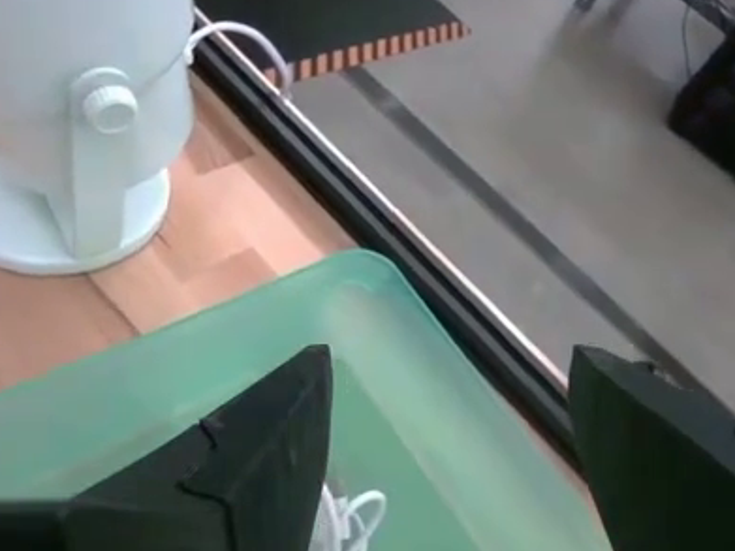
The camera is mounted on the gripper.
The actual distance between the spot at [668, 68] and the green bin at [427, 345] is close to 2904 mm.
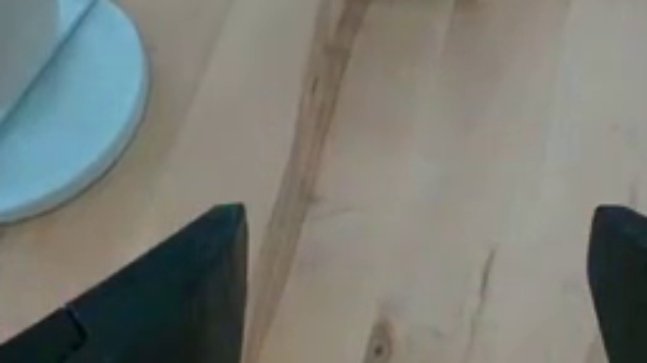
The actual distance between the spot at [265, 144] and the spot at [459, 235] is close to 78 mm.
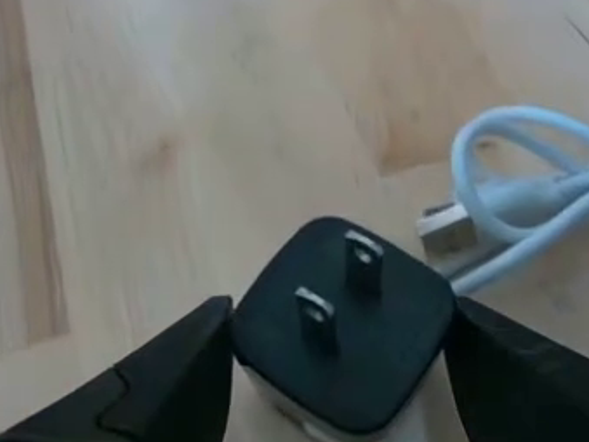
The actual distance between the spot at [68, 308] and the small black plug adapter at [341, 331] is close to 80 mm.
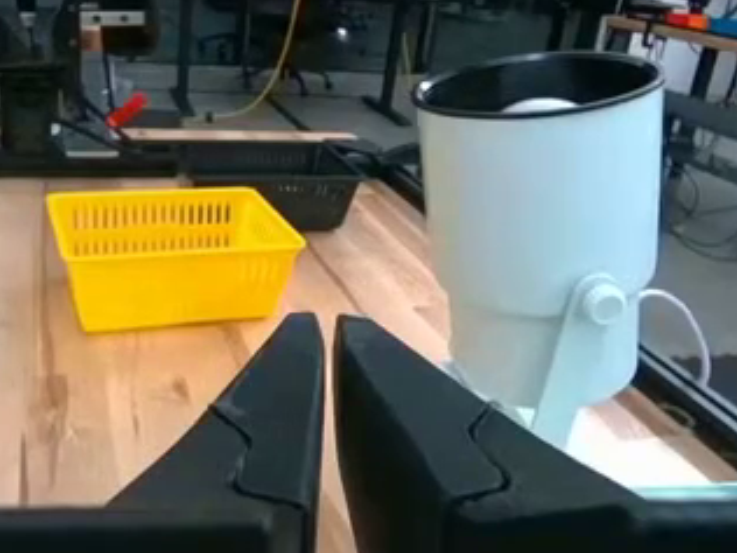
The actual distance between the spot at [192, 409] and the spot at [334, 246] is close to 262 mm.
